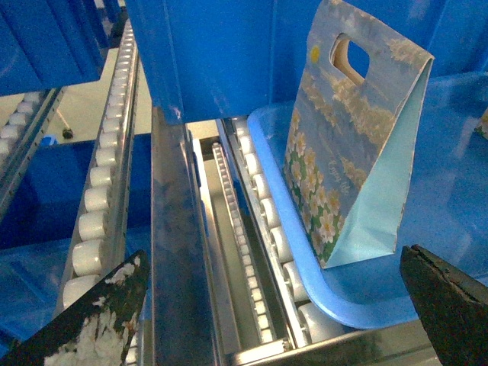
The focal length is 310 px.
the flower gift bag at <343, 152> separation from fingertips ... 4.4 in
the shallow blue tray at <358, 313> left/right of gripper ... Right
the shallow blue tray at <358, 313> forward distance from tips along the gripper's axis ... 1.7 in
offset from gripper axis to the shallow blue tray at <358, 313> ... 2.2 in right and 3.5 in down
